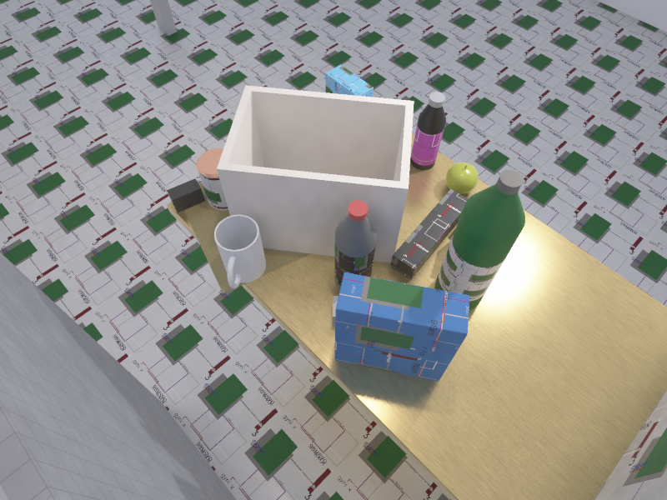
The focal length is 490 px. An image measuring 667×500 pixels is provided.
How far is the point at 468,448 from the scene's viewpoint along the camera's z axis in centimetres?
74.8

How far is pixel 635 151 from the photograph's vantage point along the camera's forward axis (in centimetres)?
217.5

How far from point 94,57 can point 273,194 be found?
7.357 ft

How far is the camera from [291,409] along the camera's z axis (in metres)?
1.56

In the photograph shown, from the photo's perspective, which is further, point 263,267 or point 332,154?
point 332,154

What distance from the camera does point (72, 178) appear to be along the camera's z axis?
81.51 inches

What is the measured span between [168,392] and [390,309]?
1.18 metres

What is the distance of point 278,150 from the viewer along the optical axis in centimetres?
97.7

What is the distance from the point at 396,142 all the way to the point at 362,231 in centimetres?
25.4

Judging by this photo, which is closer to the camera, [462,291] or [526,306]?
[462,291]

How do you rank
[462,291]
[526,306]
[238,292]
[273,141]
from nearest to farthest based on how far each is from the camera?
[462,291]
[526,306]
[273,141]
[238,292]

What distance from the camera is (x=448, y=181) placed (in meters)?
0.99

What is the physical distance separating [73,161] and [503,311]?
1972mm

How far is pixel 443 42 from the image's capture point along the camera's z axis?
102.20 inches

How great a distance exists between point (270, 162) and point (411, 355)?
1.658 feet

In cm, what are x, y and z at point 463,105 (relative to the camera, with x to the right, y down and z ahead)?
(62.6, -69.4, 233.0)

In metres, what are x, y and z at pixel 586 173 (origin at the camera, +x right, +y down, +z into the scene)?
(1.096, -0.330, 2.102)

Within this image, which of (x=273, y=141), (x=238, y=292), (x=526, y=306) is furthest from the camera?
(x=238, y=292)

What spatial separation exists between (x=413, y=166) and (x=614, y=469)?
0.66 m

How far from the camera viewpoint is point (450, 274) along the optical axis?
803 millimetres

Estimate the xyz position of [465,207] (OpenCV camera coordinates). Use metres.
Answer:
(0.191, -0.062, 0.703)

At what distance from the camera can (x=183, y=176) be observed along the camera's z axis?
2081mm
